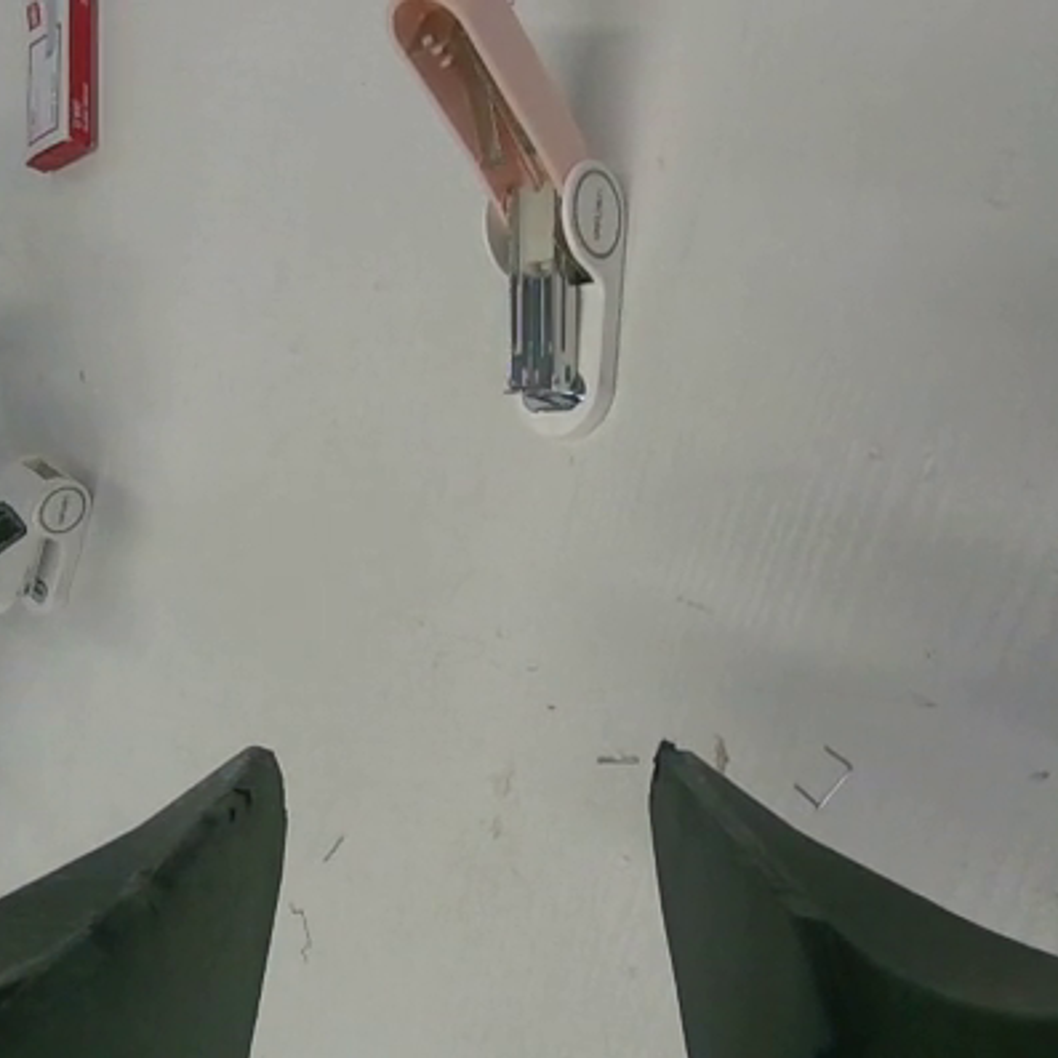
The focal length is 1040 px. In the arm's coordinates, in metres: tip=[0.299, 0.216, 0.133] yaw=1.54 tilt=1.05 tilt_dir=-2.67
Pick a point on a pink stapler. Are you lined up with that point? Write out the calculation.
Pink stapler: pixel (555, 214)
Going straight down, the gripper lands at: (797, 717)
Error right in the picture ~ -0.052 m
Error up in the picture ~ 0.121 m
Picture right, in the arm's axes = (cos(yaw), sin(yaw)) = (cos(1.54), sin(1.54)) = (0.031, 1.000)
Picture up, in the arm's axes = (-sin(yaw), cos(yaw)) = (-1.000, 0.031)
Move = error right * picture right + error up * picture up = -0.052 * (0.031, 1.000) + 0.121 * (-1.000, 0.031) = (-0.123, -0.048) m
Goal = tip + move = (0.299, 0.216) + (-0.123, -0.048) = (0.176, 0.168) m
Distance to move = sqrt((-0.123)**2 + (-0.048)**2) = 0.132 m
Lined up (within 0.02 m)? 0.132 >= 0.02, so no
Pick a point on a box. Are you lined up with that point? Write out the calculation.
Box: pixel (62, 107)
Going straight down, the gripper lands at: (797, 717)
Error right in the picture ~ -0.298 m
Error up in the picture ~ 0.228 m
Picture right, in the arm's axes = (cos(yaw), sin(yaw)) = (cos(1.54), sin(1.54)) = (0.031, 1.000)
Picture up, in the arm's axes = (-sin(yaw), cos(yaw)) = (-1.000, 0.031)
Move = error right * picture right + error up * picture up = -0.298 * (0.031, 1.000) + 0.228 * (-1.000, 0.031) = (-0.237, -0.291) m
Goal = tip + move = (0.299, 0.216) + (-0.237, -0.291) = (0.062, -0.075) m
Distance to move = sqrt((-0.237)**2 + (-0.291)**2) = 0.375 m
Lined up (within 0.02 m)? 0.375 >= 0.02, so no
